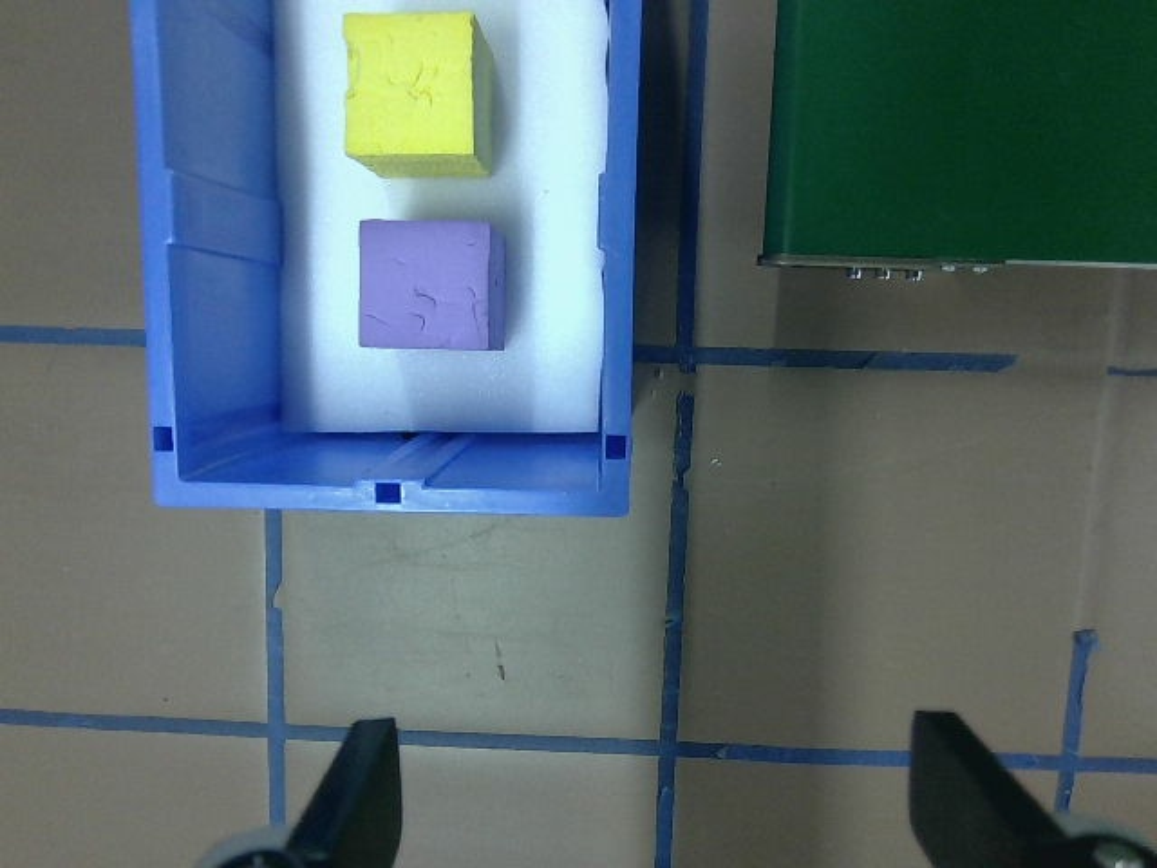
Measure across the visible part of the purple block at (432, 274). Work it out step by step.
Real size ≈ 5.8 cm
Opposite edges: (432, 221), (432, 348)
Size in the image = 348 − 221 = 127 px
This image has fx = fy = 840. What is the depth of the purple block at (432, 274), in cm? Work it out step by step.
Depth = focal length × real size ÷ size in the image = 840 × 5.8 ÷ 127 = 38.4 cm
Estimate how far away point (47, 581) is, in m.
0.515
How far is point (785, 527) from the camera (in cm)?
48.8
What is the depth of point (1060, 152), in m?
0.385
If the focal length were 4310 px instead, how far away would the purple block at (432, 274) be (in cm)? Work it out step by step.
Depth = focal length × real size ÷ size in the image = 4310 × 5.8 ÷ 127 = 196.8 cm
